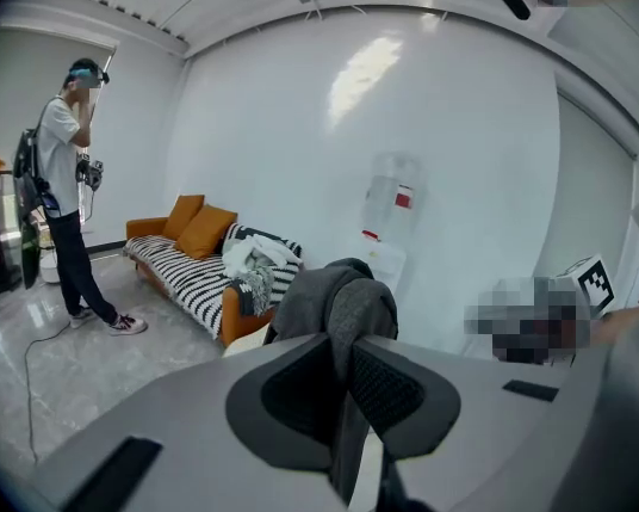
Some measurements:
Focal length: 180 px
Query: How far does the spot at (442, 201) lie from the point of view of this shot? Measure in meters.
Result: 0.91 m
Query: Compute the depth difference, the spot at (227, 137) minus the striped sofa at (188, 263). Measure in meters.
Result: 0.21 m
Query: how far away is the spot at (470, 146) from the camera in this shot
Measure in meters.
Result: 0.76 m
